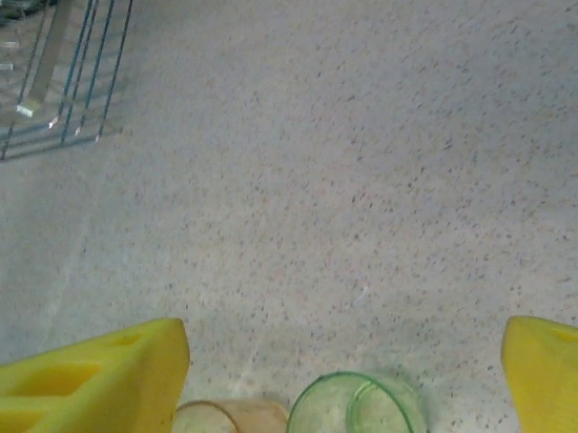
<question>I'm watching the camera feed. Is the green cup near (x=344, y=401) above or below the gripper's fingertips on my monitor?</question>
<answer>below</answer>
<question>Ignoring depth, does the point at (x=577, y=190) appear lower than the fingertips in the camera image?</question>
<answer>no</answer>
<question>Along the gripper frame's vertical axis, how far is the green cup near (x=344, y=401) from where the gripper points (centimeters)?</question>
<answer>down: 19.8 centimeters</answer>
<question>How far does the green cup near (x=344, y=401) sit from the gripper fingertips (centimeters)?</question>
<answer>23.5 centimeters</answer>
